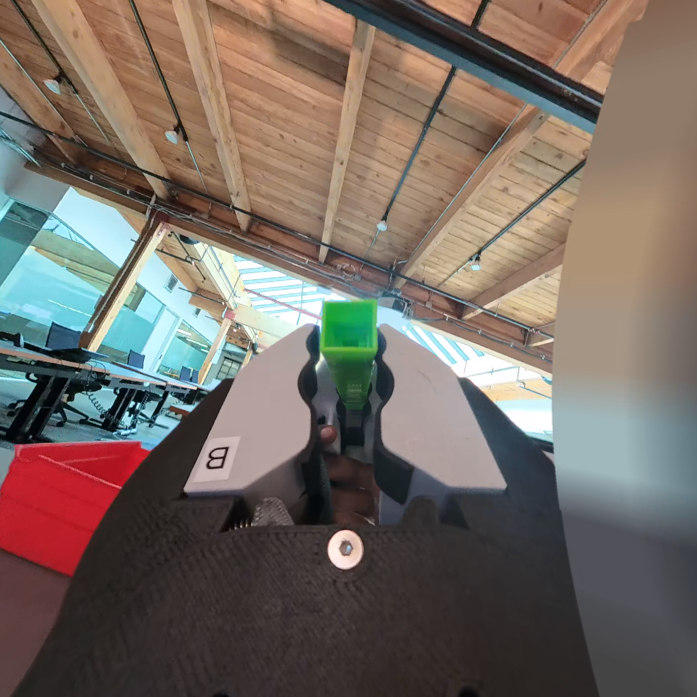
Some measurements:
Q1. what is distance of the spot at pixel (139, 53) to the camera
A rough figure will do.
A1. 2.7 m

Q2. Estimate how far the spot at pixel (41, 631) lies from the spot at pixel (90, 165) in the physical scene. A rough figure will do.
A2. 6.1 m

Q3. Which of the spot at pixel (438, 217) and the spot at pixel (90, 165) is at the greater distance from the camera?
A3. The spot at pixel (90, 165)

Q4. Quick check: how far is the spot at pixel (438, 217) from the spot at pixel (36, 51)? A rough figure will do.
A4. 4.5 m

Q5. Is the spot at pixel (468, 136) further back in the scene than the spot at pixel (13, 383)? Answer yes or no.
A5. No

